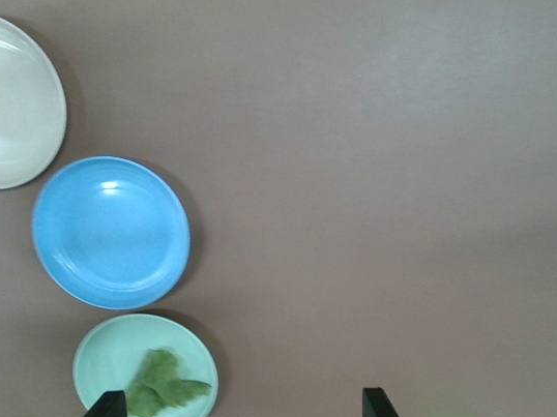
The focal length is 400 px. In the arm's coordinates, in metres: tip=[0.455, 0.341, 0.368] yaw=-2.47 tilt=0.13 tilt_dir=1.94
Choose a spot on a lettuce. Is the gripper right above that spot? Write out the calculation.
Lettuce: pixel (158, 385)
Where the gripper would land: (272, 227)
Error right in the picture ≈ -0.160 m
Error up in the picture ≈ -0.216 m
Picture right, in the arm's axes = (cos(yaw), sin(yaw)) = (cos(-2.47), sin(-2.47)) = (-0.783, -0.622)
Picture up, in the arm's axes = (-sin(yaw), cos(yaw)) = (0.622, -0.783)
Move = error right * picture right + error up * picture up = -0.160 * (-0.783, -0.622) + (-0.216) * (0.622, -0.783) = (-0.009, 0.269) m
Goal = tip + move = (0.455, 0.341) + (-0.009, 0.269) = (0.446, 0.610) m
Length of the move = sqrt((-0.009)^2 + 0.269^2) = 0.269 m
Lined up (within 0.02 m)? 0.269 >= 0.02, so no
